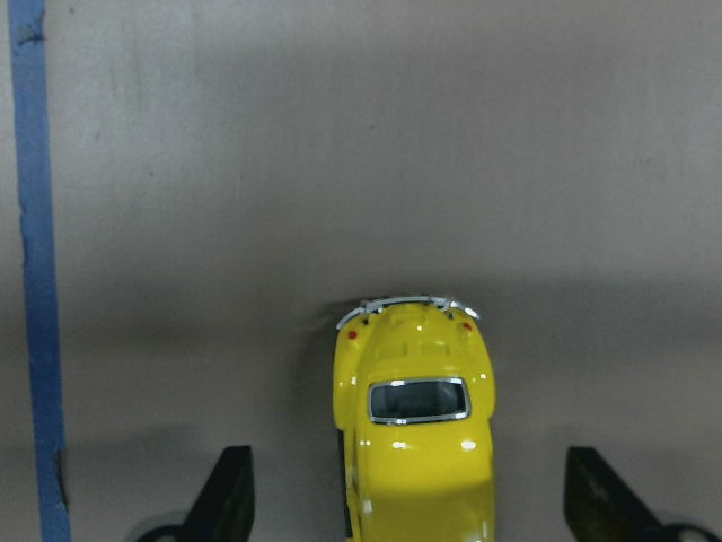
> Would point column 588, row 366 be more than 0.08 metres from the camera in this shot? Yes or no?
Yes.
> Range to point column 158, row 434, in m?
Approximately 0.172 metres.
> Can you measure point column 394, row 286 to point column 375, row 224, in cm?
Approximately 2.1 centimetres.
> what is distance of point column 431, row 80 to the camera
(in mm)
Approximately 156 millimetres.
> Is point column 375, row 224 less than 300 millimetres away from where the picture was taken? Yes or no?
Yes.
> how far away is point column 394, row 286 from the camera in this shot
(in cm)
Approximately 16.5 centimetres.
